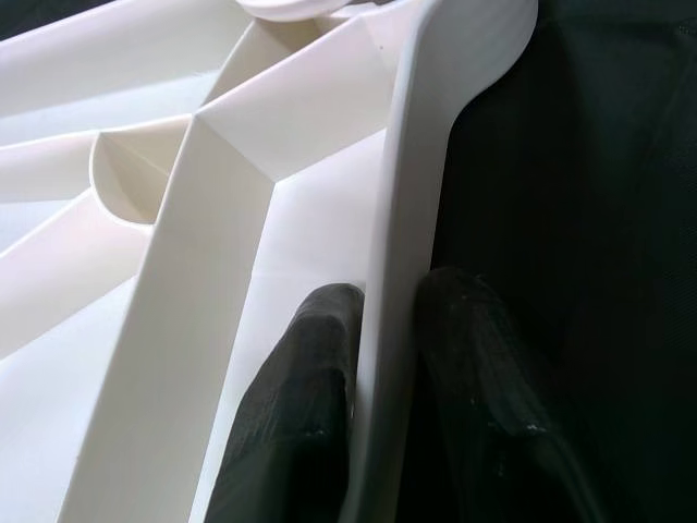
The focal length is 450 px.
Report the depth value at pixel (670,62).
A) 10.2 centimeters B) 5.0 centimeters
A
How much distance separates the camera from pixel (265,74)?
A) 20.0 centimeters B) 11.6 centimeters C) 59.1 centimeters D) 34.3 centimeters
B
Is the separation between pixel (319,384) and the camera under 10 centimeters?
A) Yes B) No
A
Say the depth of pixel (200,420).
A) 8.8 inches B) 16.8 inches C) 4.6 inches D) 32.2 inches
C
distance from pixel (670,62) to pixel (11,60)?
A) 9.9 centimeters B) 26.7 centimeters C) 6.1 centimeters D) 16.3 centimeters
B
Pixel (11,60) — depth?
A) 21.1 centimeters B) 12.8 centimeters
A
